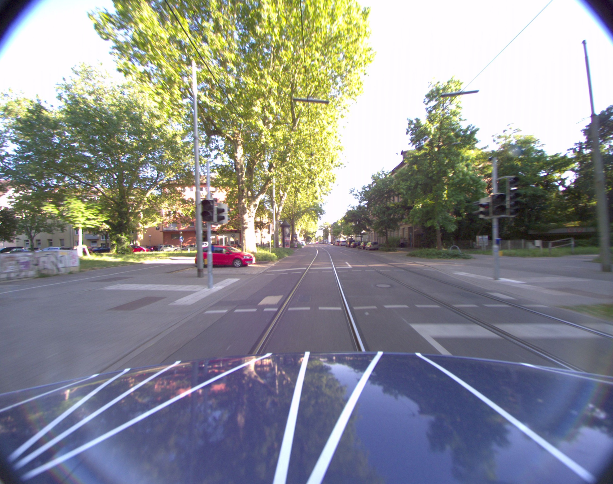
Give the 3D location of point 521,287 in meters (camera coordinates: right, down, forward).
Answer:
(6.90, 1.39, 6.95)

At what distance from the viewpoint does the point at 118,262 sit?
16.2m

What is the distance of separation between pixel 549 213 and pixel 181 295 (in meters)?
43.5

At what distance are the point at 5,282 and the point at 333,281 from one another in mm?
13337

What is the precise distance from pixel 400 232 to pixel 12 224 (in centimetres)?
5886

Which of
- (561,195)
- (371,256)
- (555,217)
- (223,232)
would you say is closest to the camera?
(371,256)

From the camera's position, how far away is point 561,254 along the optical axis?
1530 cm

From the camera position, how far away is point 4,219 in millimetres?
29224

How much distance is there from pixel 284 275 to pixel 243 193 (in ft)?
28.5

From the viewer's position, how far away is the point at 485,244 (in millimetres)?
20750

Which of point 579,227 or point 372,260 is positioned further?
point 579,227

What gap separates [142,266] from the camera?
50.6 feet

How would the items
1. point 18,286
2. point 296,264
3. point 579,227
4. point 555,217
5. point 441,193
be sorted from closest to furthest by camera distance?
point 18,286
point 296,264
point 441,193
point 579,227
point 555,217

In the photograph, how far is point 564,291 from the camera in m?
6.33

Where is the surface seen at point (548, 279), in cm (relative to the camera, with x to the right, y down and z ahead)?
(899, 130, 802)

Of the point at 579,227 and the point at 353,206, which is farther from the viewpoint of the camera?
the point at 353,206

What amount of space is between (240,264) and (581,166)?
42784 mm

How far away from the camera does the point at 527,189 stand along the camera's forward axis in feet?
76.1

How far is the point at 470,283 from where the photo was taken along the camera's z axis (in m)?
7.79

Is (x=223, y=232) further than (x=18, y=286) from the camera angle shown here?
Yes

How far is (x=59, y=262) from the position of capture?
35.0ft

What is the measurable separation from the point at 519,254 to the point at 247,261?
1971 centimetres

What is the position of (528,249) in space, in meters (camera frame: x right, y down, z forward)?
(19.21, 0.47, 18.70)
